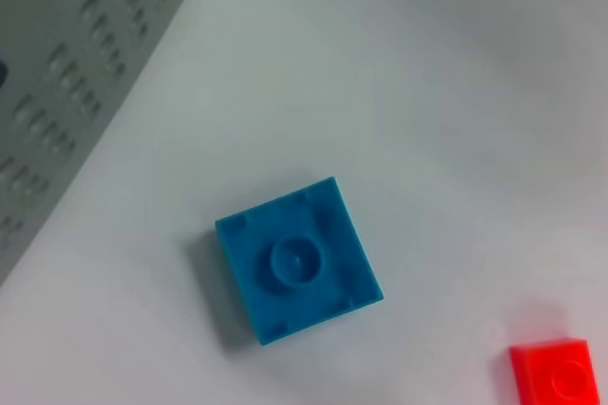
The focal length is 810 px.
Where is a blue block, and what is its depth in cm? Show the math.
Position in the image: (296, 257)
Edges: (275, 200), (321, 320)
Span in pixels = √((321 − 275)² + (320 − 200)²) = 129 px
Actual span ≈ 3.1 cm
Distance = focal length × actual span ÷ span in pixels = 810 × 3.1 ÷ 129 = 19.5 cm
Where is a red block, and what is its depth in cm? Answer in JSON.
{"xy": [554, 372], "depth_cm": 19.3}
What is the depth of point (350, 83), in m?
0.215
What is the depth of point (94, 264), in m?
0.207
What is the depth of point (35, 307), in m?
0.205
